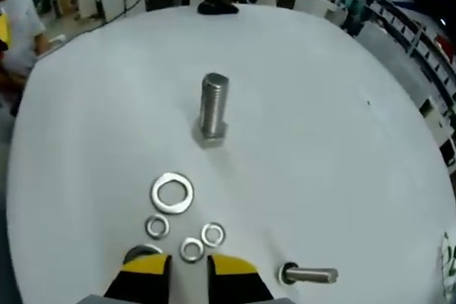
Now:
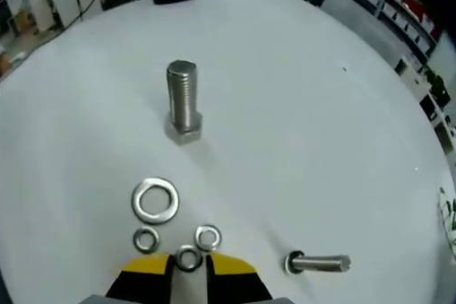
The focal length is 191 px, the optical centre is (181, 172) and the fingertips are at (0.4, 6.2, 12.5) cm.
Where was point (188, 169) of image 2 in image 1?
[207, 171]
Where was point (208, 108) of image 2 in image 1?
[234, 119]
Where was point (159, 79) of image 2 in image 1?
[193, 86]
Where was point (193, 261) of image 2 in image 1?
[196, 254]
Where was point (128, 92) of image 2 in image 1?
[163, 93]
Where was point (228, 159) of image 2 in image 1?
[244, 168]
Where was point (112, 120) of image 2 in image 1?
[144, 116]
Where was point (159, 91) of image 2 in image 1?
[192, 97]
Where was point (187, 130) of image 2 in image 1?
[212, 136]
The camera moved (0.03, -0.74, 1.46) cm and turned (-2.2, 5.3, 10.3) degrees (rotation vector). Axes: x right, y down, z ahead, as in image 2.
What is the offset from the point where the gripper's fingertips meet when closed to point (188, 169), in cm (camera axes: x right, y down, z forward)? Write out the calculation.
Same point in image 1: (207, 171)
Lens distortion: small
With the camera's turn undone = (207, 171) rotated by (2.2, -5.3, -10.3) degrees = (188, 161)
Disparity in y = 161 - 169 = -8 px, too small to triangulate
Depth ≈ 14.6 cm
Right of the camera = (x - centre x) * depth / focal length = (188 - 181) * 14.6 / 191 = 0.5 cm
Down from the camera = (y - centre y) * depth / focal length = (169 - 172) * 14.6 / 191 = -0.2 cm
From the fingertips = (right, down, depth) - fingertips = (0.5, -0.2, 14.6) - (0.4, 6.2, 12.5) = (0.1, -6.4, 2.1) cm
Between the fingers? no
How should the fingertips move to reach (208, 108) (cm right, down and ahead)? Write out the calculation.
Same point in image 1: (234, 119)
Lens distortion: small
With the camera's turn undone = (234, 119) rotated by (2.2, -5.3, -10.3) degrees = (205, 105)
Disparity in x = 205 - 208 = -3 px, too small to triangulate
Depth ≈ 16.8 cm
Right of the camera ≈ 2.4 cm
Down from the camera ≈ -5.8 cm
From the fingertips = (right, down, depth) - fingertips = (2.4, -5.8, 16.8) - (0.4, 6.2, 12.5) = (2.0, -12.0, 4.3) cm
Between the fingers? no
